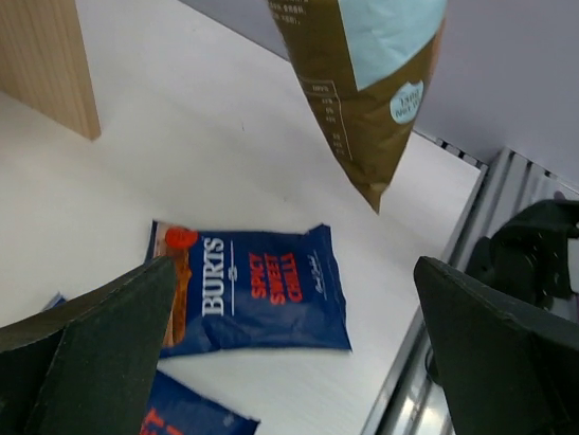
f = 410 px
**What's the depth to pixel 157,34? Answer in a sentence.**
The depth of pixel 157,34 is 62.5 centimetres.

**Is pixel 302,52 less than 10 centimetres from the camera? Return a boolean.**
False

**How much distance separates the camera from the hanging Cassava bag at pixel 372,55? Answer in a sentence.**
The distance from the camera to the hanging Cassava bag at pixel 372,55 is 20.8 centimetres.

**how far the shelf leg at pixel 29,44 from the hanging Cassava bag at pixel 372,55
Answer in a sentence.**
The vector from the shelf leg at pixel 29,44 to the hanging Cassava bag at pixel 372,55 has a length of 36.5 centimetres.

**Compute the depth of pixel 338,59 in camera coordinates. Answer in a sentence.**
Looking through the camera, pixel 338,59 is about 21.4 centimetres away.

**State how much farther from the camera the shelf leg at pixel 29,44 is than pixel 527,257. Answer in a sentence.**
Along the optical axis, the shelf leg at pixel 29,44 is offset behind pixel 527,257 by 8.2 centimetres.

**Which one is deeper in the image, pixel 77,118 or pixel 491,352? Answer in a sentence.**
Of pixel 491,352 and pixel 77,118, the one sitting further away is pixel 77,118.

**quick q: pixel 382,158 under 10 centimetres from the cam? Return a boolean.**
False

